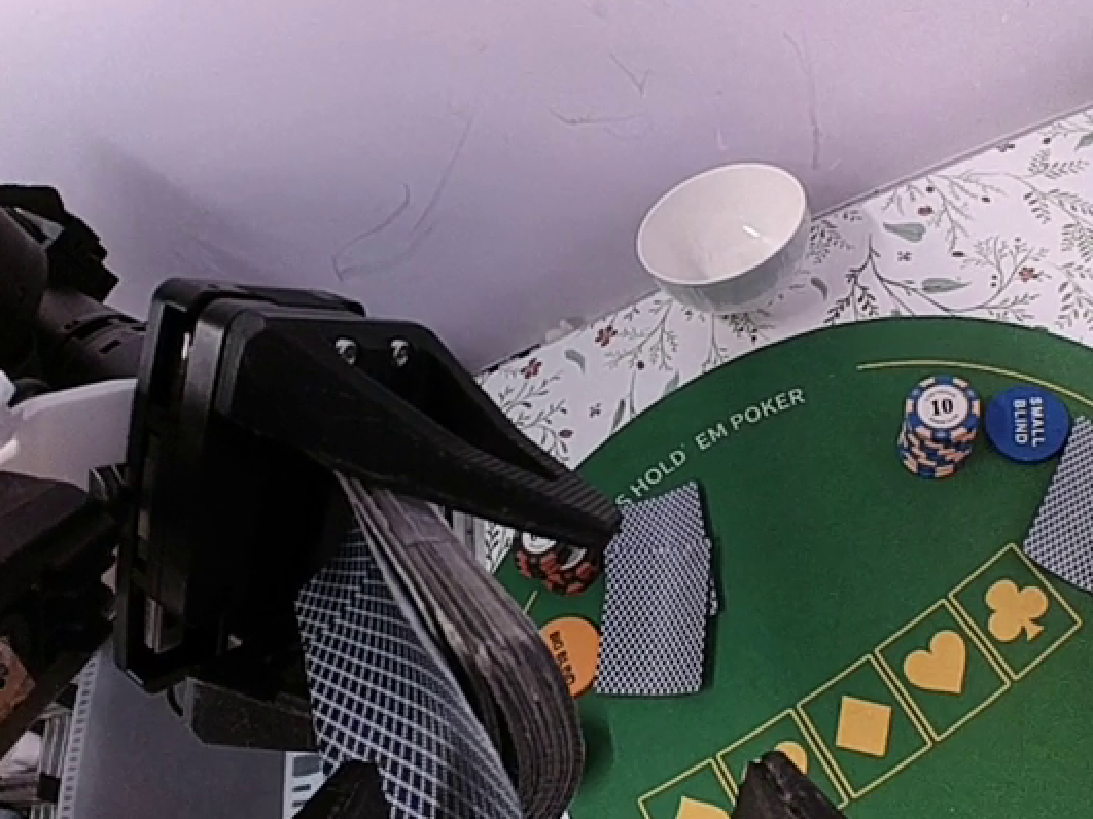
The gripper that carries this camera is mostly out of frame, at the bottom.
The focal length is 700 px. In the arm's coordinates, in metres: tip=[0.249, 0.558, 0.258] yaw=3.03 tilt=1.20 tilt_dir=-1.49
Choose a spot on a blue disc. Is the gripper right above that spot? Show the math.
Blue disc: at (1028, 416)
Where the gripper would land: (562, 790)
Error right in the picture ≈ 0.165 m
Error up in the picture ≈ 0.186 m
Picture right, in the arm's axes = (cos(yaw), sin(yaw)) = (cos(3.03), sin(3.03)) = (-0.994, 0.111)
Picture up, in the arm's axes = (-sin(yaw), cos(yaw)) = (-0.111, -0.994)
Move = error right × picture right + error up × picture up = 0.165 × (-0.994, 0.111) + 0.186 × (-0.111, -0.994) = (-0.185, -0.167) m
New position = tip + move = (0.249, 0.558) + (-0.185, -0.167) = (0.064, 0.391) m
Distance to move = √((-0.185)² + (-0.167)²) = 0.249 m
Lined up (within 0.02 m)? 0.249 ≥ 0.02, so no
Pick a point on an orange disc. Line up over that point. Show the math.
Orange disc: at (571, 636)
Where the gripper would land: (562, 790)
Error right in the picture ≈ -0.110 m
Error up in the picture ≈ 0.142 m
Picture right, in the arm's axes = (cos(yaw), sin(yaw)) = (cos(3.03), sin(3.03)) = (-0.994, 0.111)
Picture up, in the arm's axes = (-sin(yaw), cos(yaw)) = (-0.111, -0.994)
Move = error right × picture right + error up × picture up = -0.110 × (-0.994, 0.111) + 0.142 × (-0.111, -0.994) = (0.094, -0.153) m
New position = tip + move = (0.249, 0.558) + (0.094, -0.153) = (0.343, 0.405) m
Distance to move = √(0.094² + (-0.153)²) = 0.180 m
Lined up to begin with (within 0.02 m)? 0.180 ≥ 0.02, so no
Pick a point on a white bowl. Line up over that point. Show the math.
White bowl: at (721, 241)
Where the gripper would land: (562, 790)
Error right in the picture ≈ 0.033 m
Error up in the picture ≈ 0.386 m
Picture right, in the arm's axes = (cos(yaw), sin(yaw)) = (cos(3.03), sin(3.03)) = (-0.994, 0.111)
Picture up, in the arm's axes = (-sin(yaw), cos(yaw)) = (-0.111, -0.994)
Move = error right × picture right + error up × picture up = 0.033 × (-0.994, 0.111) + 0.386 × (-0.111, -0.994) = (-0.076, -0.380) m
New position = tip + move = (0.249, 0.558) + (-0.076, -0.380) = (0.173, 0.178) m
Distance to move = √((-0.076)² + (-0.380)²) = 0.388 m
Lined up to begin with (within 0.02 m)? 0.388 ≥ 0.02, so no
